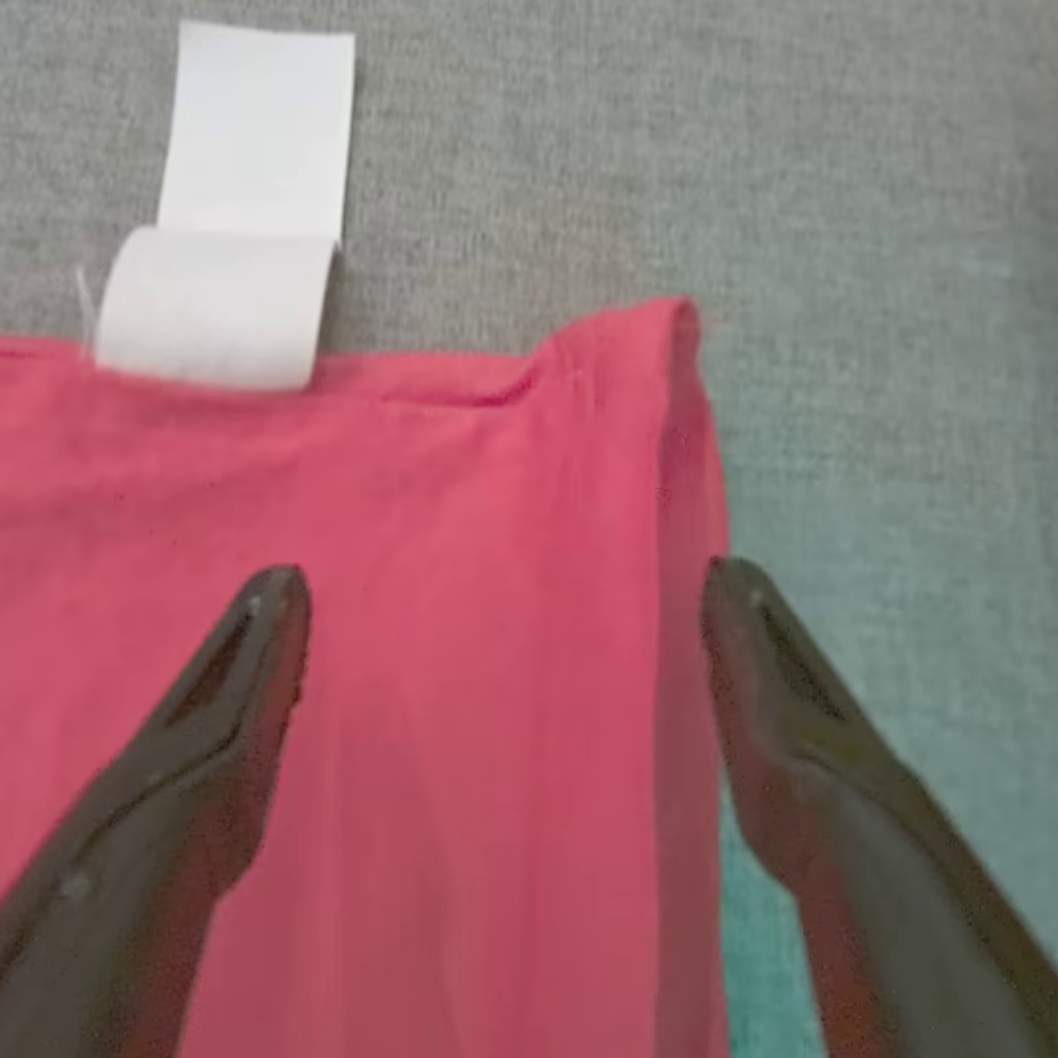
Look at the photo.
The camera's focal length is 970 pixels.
the white tag at (220, 275) measured width ... 25 millimetres.
